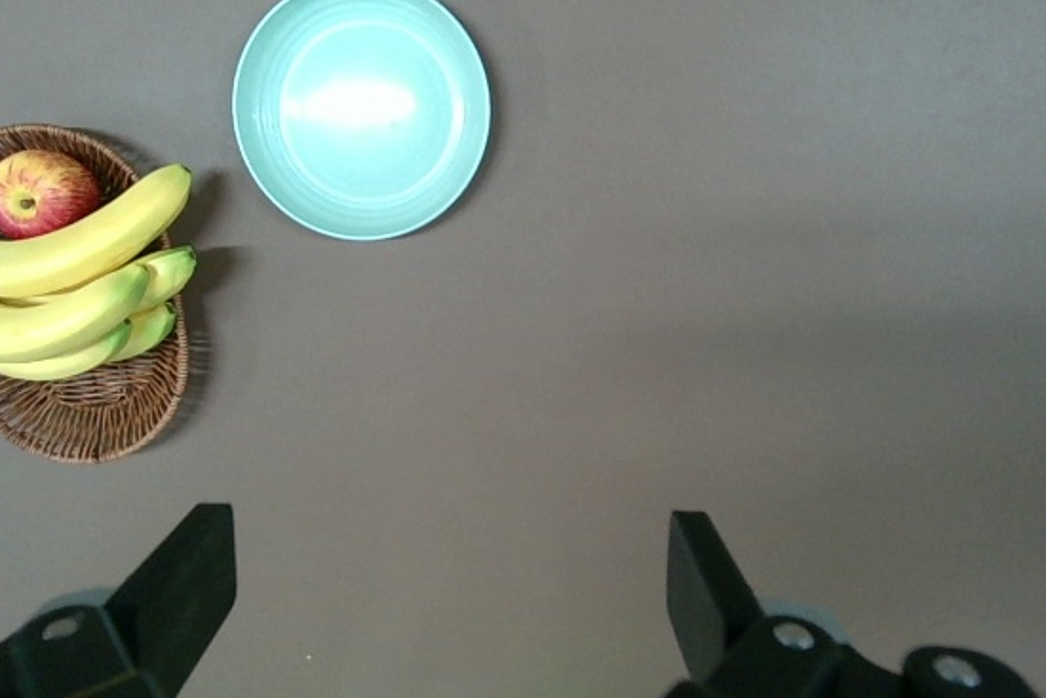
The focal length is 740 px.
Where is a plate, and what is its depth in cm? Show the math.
Position in the image: (364, 103)
Endpoints: (234, 106), (489, 106)
Span in the image = 489 - 234 = 255 px
Real span ≈ 19.7 cm
Depth = focal length * real span / span in the image = 740 * 19.7 / 255 = 57.2 cm
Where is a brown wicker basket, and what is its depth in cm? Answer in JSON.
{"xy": [94, 417], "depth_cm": 62.7}
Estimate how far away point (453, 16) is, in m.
0.568
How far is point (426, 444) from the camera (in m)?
0.630
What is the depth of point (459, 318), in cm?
60.9
